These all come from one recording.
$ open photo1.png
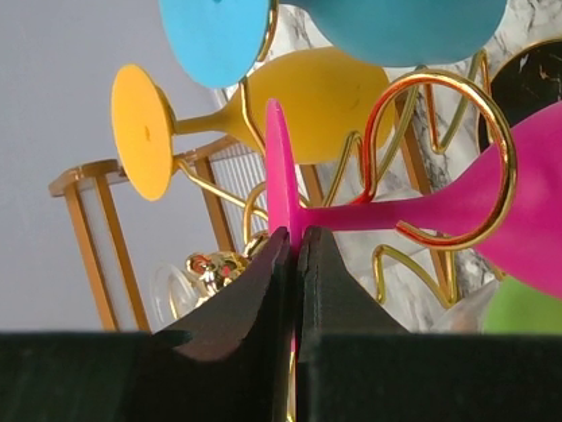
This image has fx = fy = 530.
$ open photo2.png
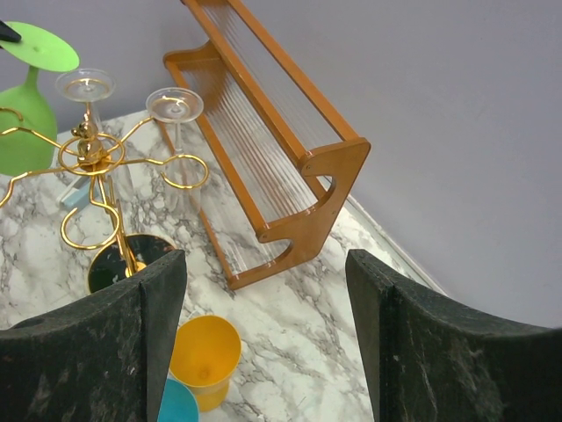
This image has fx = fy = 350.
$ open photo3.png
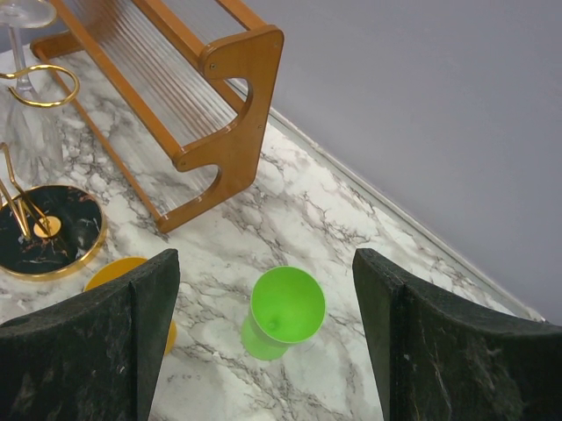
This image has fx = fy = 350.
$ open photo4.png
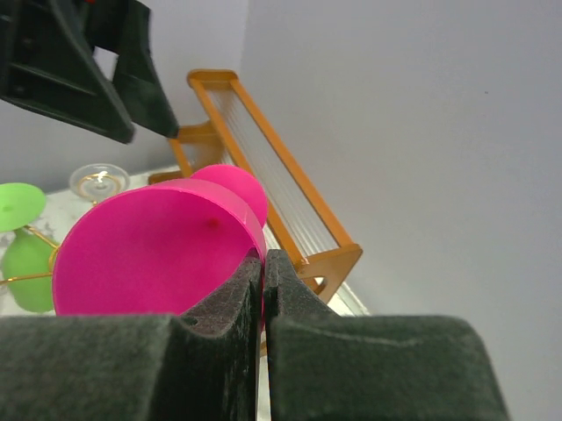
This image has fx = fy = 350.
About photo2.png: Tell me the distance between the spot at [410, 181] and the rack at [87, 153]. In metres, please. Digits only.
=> 0.542
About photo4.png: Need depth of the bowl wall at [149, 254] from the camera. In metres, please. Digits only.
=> 0.142
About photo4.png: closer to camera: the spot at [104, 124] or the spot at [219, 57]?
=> spot at [104, 124]
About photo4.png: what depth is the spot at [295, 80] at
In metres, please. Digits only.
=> 0.761
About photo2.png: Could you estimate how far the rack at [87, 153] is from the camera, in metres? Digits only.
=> 0.364
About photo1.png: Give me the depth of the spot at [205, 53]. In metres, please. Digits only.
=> 0.217
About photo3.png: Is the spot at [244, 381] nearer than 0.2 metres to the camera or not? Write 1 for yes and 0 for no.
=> 0
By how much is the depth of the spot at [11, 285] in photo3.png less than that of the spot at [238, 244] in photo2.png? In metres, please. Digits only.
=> 0.201
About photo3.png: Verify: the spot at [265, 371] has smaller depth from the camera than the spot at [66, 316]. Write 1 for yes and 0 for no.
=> 0
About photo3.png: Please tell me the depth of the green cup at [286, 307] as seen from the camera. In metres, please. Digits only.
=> 0.447
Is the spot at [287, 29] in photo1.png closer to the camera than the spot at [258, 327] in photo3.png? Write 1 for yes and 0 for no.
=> 0
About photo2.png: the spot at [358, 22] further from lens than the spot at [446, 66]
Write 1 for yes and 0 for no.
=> 1
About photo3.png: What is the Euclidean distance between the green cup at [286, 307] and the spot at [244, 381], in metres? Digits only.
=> 0.126
